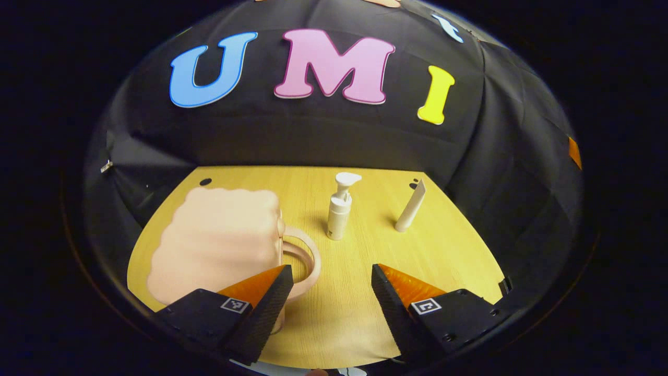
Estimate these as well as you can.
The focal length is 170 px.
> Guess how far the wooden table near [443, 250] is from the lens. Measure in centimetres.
It's roughly 38.0 cm from the lens.
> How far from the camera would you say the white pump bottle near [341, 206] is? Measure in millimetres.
Approximately 327 mm.
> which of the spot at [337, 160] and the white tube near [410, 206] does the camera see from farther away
Looks like the spot at [337, 160].
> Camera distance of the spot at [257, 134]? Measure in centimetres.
Depth: 50.5 cm.
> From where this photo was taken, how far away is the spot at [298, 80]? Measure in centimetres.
About 38.4 cm from the camera.
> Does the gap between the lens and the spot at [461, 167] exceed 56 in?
no
